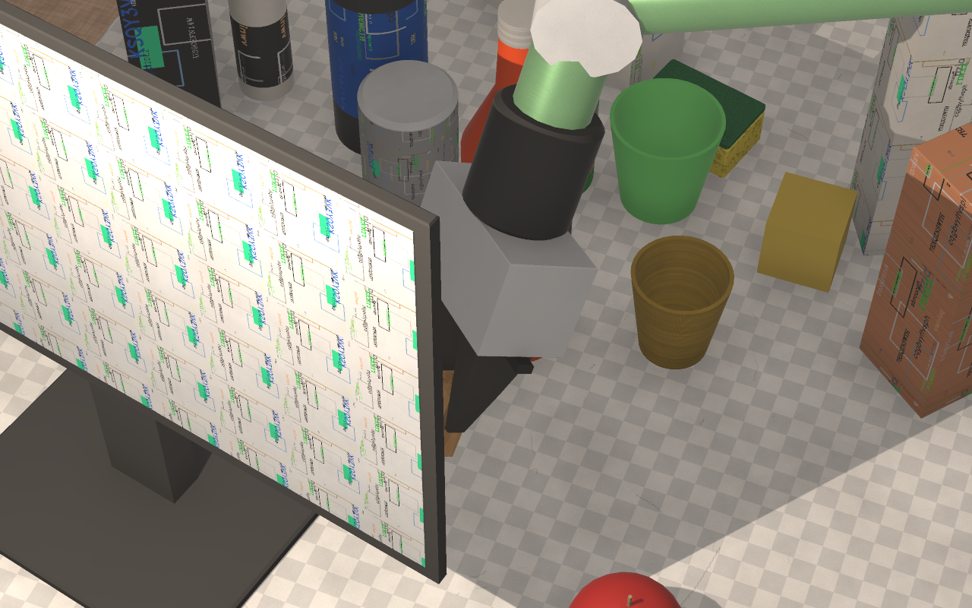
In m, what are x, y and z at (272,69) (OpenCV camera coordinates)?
(-0.171, -0.187, 1.450)

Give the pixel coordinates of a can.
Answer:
(407, 125)

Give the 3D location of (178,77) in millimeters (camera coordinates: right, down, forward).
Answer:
(-232, -171, 1371)

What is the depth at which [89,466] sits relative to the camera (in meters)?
1.24

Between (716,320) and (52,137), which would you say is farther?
(716,320)

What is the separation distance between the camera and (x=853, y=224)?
4.574 feet

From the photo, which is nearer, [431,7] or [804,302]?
[804,302]

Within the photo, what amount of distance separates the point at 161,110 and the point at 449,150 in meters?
0.49

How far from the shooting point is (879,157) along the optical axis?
131.2 centimetres

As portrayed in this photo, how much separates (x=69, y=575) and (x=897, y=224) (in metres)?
0.59

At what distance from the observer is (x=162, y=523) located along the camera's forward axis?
47.54 inches

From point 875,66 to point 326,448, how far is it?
70.2 cm

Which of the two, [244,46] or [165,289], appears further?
[244,46]

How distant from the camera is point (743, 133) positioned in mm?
1411

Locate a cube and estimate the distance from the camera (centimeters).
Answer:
(806, 232), 131.5 centimeters

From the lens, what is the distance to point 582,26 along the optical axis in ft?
3.14

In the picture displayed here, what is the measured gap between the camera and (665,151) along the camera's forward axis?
141.6cm

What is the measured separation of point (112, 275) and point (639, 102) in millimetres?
506

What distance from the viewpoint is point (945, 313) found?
47.12 inches
